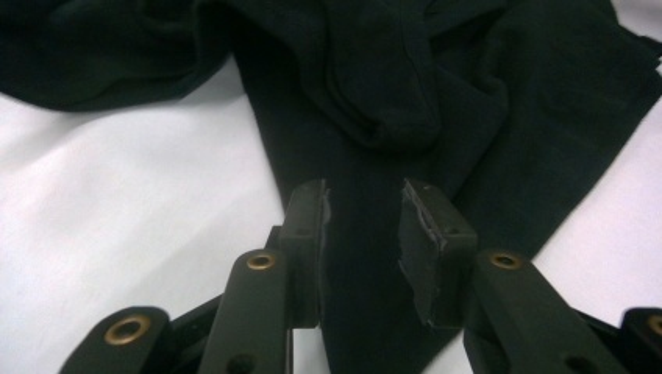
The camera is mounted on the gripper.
Is it the surface at (516,44) or the surface at (480,223) that's closer to the camera?
The surface at (480,223).
How far away from the viewer does the surface at (77,285) sit (m)?
0.14 meters.
From the camera, how far is the surface at (308,285) (m)?
0.07 meters.
